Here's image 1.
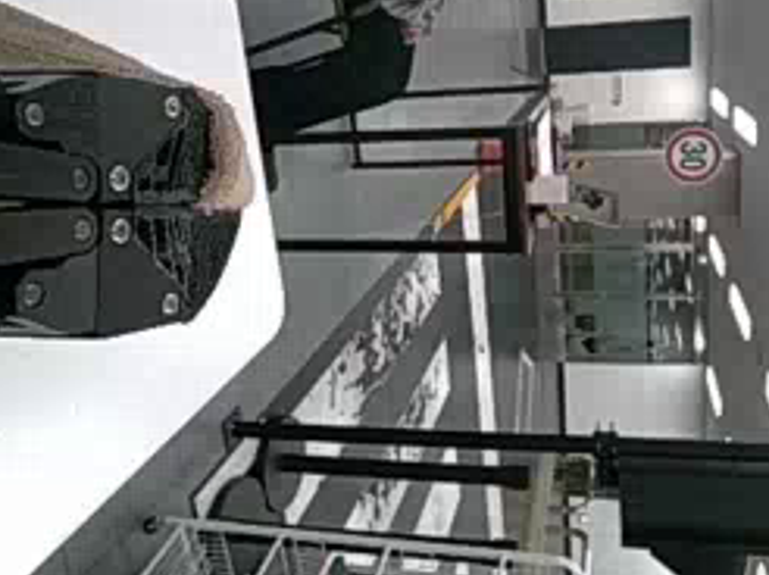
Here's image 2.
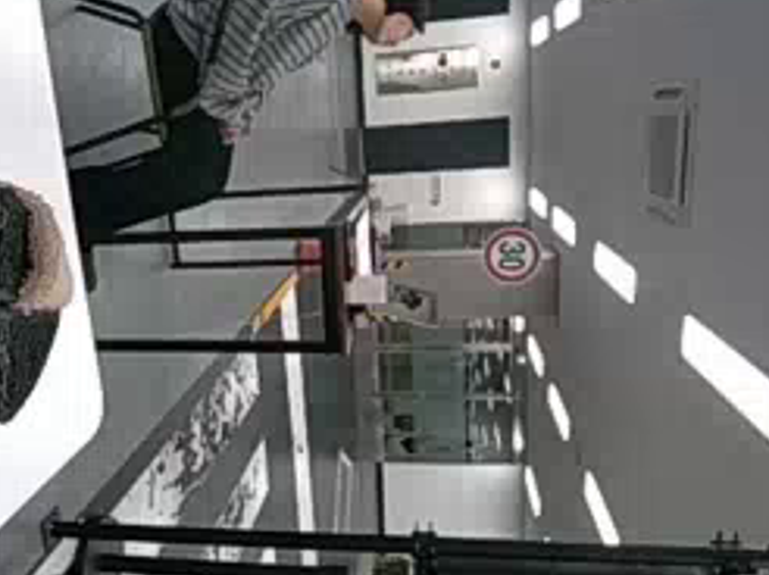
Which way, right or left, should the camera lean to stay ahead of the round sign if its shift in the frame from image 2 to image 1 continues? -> right
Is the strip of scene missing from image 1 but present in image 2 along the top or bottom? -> top
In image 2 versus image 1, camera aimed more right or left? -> right
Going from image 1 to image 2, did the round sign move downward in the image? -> yes
